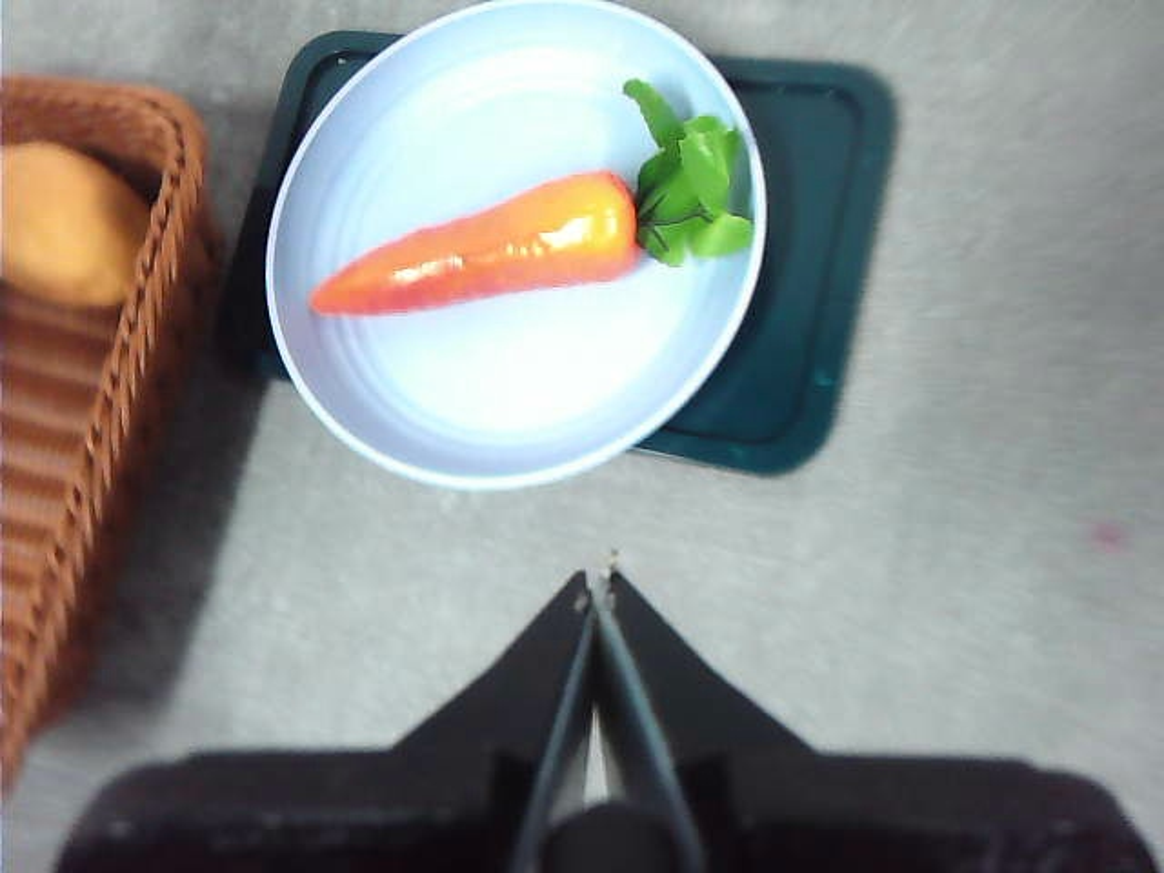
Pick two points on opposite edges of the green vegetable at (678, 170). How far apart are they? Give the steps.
Physical size: about 3.4 cm
Opposite edges: (639, 174), (733, 165)
Apparent size = sqrt((733 - 639)^2 + (174 - 165)^2) = 94 px
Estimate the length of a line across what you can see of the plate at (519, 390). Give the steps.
Physical size: about 19.4 cm
Opposite edges: (268, 243), (761, 243)
Apparent size = 761 - 268 = 493 px
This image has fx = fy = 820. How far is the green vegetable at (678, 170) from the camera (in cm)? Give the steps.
Depth = focal length * physical size / apparent size = 820 * 3.4 / 94 = 29.7 cm
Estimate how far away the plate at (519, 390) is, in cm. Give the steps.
Depth = focal length * physical size / apparent size = 820 * 19.4 / 493 = 32.3 cm
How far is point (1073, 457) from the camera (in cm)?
28.1
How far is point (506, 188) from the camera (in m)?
0.338
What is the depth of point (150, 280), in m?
0.312
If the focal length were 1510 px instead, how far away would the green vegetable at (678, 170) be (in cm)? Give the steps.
Depth = focal length * physical size / apparent size = 1510 * 3.4 / 94 = 54.6 cm
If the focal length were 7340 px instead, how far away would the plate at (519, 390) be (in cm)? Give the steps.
Depth = focal length * physical size / apparent size = 7340 * 19.4 / 493 = 288.8 cm
